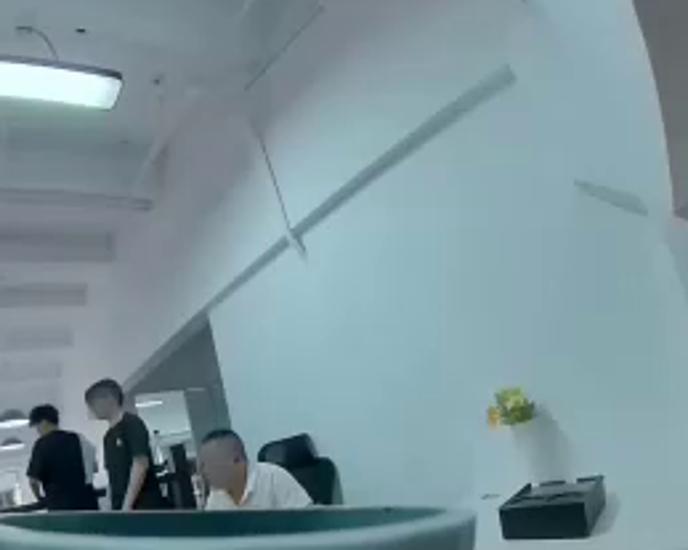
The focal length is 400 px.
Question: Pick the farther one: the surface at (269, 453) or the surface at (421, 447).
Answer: the surface at (269, 453)

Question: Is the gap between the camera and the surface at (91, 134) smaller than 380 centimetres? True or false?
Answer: true

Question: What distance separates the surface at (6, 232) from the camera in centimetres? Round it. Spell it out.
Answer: three hundred sixteen centimetres

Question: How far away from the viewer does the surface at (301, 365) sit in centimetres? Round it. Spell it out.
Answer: two hundred twelve centimetres

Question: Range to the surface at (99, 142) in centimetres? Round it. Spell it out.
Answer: two hundred seventy-four centimetres

